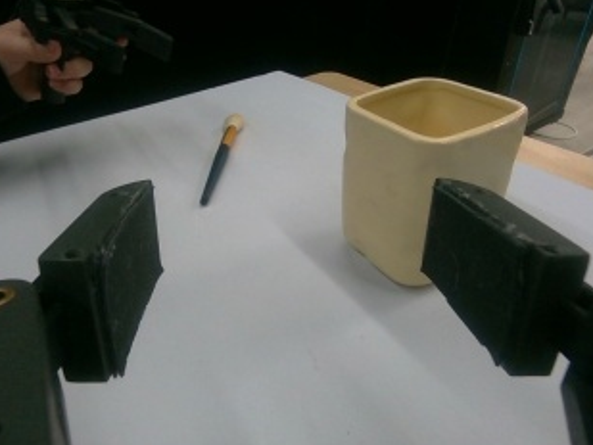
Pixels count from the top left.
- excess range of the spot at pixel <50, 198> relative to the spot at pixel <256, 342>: 147 millimeters
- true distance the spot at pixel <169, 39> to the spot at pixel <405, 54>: 1175 millimeters
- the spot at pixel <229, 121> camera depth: 497 millimeters
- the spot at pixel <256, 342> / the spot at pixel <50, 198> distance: 284 millimeters
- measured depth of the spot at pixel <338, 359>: 243 millimeters
